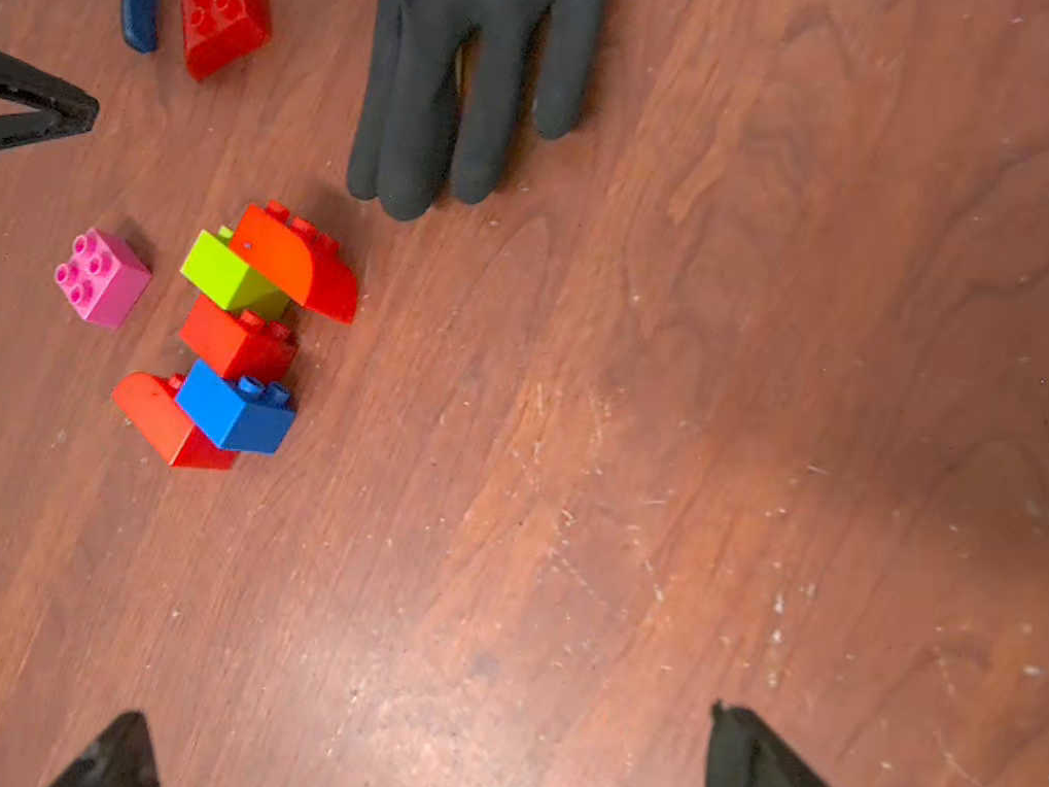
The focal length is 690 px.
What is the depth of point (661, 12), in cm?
24.1
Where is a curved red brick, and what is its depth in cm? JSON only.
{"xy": [302, 258], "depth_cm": 25.7}
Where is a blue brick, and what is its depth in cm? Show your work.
Position in the image: (236, 410)
Endpoints: (177, 395), (289, 427)
Size in the image = √((289 - 177)² + (427 - 395)²) = 116 px
Physical size ≈ 4.4 cm
Distance from the camera = focal length × physical size / size in the image = 690 × 4.4 / 116 = 26.2 cm
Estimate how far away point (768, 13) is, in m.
0.225
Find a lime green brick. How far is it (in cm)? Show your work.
Position in the image: (233, 276)
Endpoints: (196, 238), (260, 318)
Size in the image = √((260 - 196)² + (318 - 238)²) = 102 px
Physical size ≈ 3.9 cm
Distance from the camera = focal length × physical size / size in the image = 690 × 3.9 / 102 = 26.4 cm
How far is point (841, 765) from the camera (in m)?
0.184
